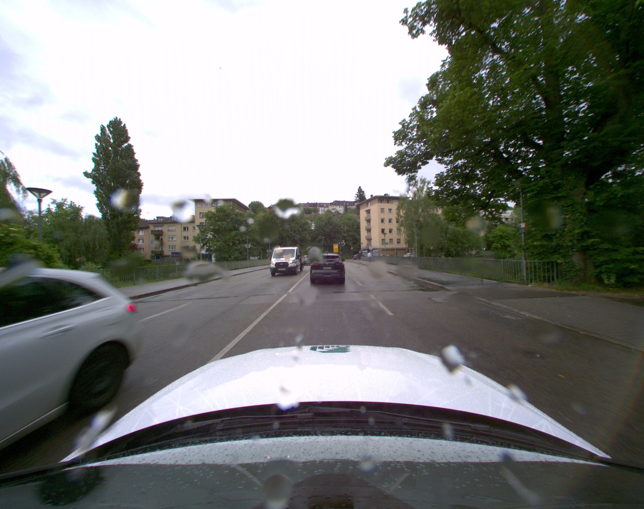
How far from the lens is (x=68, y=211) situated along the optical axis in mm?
55151

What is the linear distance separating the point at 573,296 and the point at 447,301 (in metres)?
3.78

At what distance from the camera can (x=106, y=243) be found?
173 ft

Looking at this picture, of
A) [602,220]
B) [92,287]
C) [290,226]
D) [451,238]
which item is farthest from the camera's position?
[290,226]

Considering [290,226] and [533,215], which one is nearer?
[533,215]

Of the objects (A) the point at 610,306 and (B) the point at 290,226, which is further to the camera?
(B) the point at 290,226

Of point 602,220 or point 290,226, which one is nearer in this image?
point 602,220

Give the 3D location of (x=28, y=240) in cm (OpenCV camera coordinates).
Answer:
(-1091, -50, 929)

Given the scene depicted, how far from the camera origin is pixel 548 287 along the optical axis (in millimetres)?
8872

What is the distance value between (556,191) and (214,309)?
1276 cm

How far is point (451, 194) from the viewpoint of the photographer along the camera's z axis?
1399 centimetres

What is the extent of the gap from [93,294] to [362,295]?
749 cm

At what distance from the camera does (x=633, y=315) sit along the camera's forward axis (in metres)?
5.28

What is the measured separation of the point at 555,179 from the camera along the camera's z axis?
9.17 m

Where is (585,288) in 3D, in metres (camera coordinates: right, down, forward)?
(9.07, 1.16, 8.23)

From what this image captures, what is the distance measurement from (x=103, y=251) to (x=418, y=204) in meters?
70.8

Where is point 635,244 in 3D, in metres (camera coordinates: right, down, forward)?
(12.19, -0.37, 9.25)

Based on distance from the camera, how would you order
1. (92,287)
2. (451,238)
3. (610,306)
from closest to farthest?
(92,287)
(610,306)
(451,238)

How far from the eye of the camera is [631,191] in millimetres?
7806

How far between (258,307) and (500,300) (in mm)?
7210

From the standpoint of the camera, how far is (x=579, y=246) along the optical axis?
8.62 meters

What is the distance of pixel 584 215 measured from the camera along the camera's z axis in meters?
8.74

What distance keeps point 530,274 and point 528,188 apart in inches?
132
